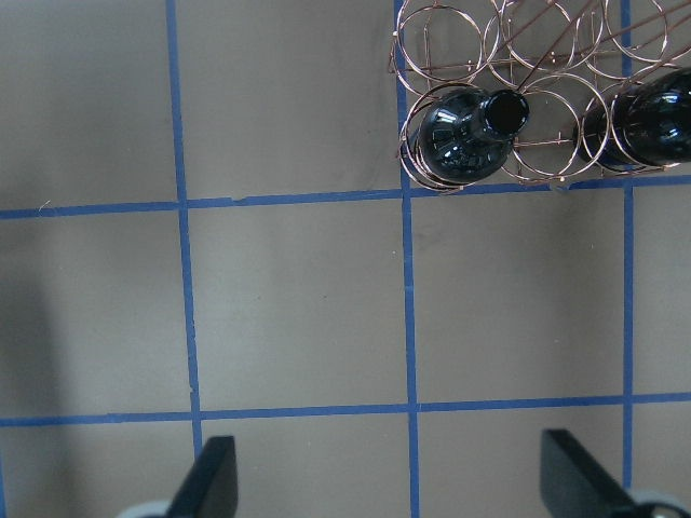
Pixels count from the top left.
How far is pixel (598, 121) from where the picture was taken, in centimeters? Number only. 45.8
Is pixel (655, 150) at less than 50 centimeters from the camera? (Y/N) Y
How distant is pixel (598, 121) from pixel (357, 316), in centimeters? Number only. 30.7
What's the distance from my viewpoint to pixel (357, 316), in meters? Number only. 0.553
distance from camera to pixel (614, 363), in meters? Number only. 0.550
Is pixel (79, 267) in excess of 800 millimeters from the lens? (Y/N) N
